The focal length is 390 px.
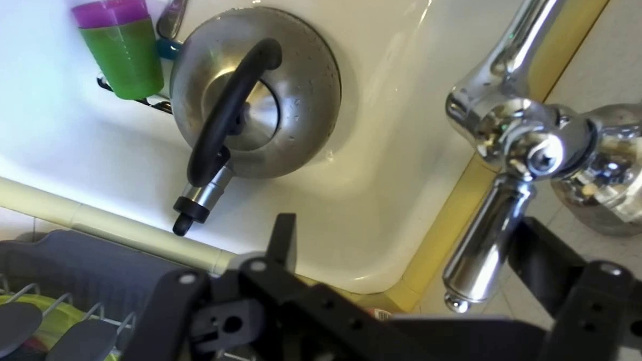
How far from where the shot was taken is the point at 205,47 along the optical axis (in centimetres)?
39.6

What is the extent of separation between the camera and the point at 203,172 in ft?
1.019

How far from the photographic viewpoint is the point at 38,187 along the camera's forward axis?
416 mm

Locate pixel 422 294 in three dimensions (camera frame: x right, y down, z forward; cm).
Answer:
(10.5, 11.9, 40.7)

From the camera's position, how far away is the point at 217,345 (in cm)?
11.4

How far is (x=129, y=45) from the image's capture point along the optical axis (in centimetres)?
44.0

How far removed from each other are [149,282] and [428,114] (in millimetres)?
343

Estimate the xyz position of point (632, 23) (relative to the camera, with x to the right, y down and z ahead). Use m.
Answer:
(0.195, -0.098, 0.246)

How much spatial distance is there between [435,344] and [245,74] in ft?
0.804

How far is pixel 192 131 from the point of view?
0.414 metres

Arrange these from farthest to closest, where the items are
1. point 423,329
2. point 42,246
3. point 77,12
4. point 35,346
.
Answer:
point 77,12 → point 42,246 → point 35,346 → point 423,329

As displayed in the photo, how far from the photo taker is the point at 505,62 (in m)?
0.180

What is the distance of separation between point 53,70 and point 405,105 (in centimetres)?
42.5

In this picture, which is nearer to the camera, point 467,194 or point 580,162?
point 580,162

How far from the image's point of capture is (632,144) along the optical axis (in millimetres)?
183

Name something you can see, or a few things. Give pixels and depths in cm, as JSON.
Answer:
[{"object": "round flange", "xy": [625, 174], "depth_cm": 18.5}, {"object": "tiled wall", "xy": [630, 51], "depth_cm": 24.0}, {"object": "sink", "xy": [380, 223], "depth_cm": 46.5}, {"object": "chrome pipe", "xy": [526, 40], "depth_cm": 17.6}, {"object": "grey rack", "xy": [83, 260], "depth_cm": 38.9}, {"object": "green cup", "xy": [125, 59], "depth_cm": 44.7}]

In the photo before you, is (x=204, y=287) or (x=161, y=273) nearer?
(x=204, y=287)

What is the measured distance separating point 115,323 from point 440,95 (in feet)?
1.309
